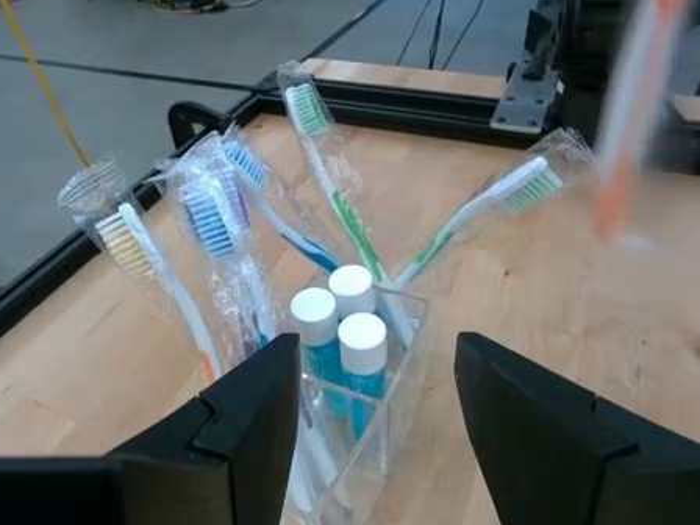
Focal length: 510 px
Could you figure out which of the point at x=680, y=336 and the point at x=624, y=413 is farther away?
the point at x=680, y=336
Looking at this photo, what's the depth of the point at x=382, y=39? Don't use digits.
three hundred nineteen centimetres
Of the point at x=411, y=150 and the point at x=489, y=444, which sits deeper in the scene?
the point at x=411, y=150
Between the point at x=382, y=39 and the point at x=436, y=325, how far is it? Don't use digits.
three hundred eighteen centimetres
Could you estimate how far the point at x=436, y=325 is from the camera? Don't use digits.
thirty-six centimetres
